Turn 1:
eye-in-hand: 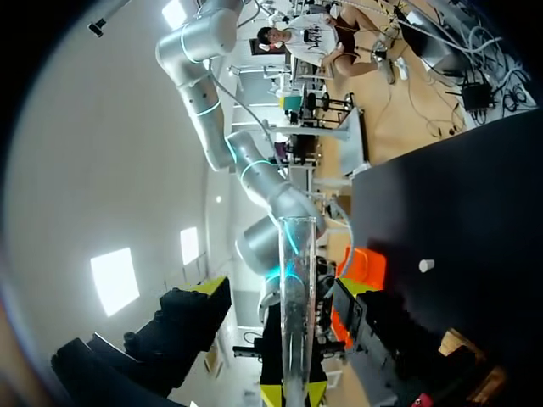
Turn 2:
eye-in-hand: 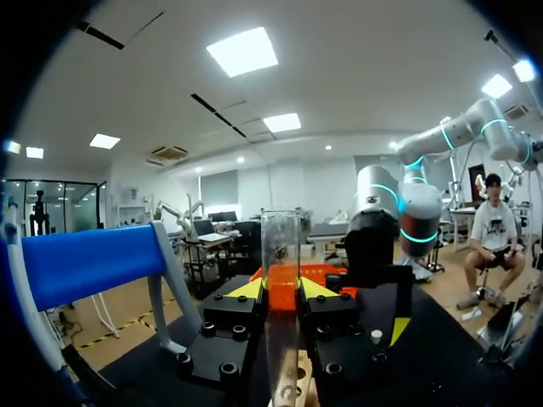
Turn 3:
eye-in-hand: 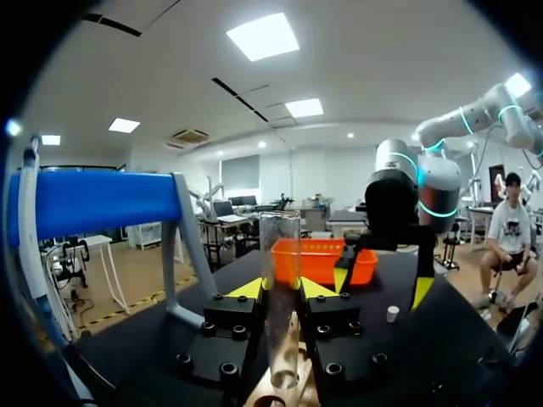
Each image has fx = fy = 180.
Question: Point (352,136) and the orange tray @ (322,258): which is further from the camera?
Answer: point (352,136)

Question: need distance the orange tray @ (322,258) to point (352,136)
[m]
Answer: 4.43

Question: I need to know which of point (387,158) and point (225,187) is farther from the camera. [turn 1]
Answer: point (225,187)

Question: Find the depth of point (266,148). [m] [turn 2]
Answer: 4.05

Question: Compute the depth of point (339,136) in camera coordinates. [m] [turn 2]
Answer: 3.49

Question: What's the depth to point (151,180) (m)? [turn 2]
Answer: 4.02

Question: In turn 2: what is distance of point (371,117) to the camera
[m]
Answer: 2.77

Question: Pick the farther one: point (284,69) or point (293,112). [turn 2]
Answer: point (293,112)

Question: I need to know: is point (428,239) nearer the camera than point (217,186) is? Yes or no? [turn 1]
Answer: yes

